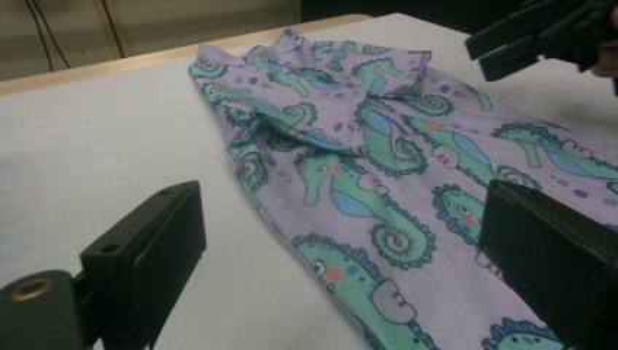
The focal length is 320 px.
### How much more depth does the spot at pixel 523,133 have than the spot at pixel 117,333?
approx. 22.5 cm

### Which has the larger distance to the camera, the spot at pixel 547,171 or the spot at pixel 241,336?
the spot at pixel 547,171

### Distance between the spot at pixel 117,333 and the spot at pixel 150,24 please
approx. 157.2 cm

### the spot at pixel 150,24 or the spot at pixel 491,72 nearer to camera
the spot at pixel 491,72

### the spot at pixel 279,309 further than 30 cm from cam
nope

